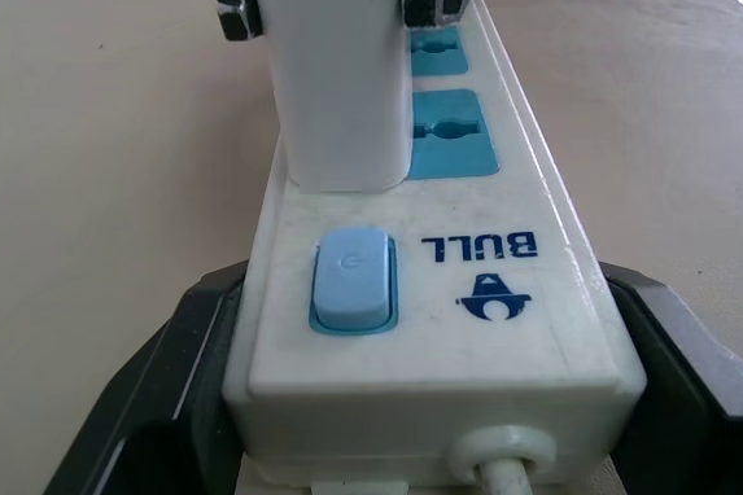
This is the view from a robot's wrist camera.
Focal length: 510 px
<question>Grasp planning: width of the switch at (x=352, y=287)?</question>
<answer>11 mm</answer>
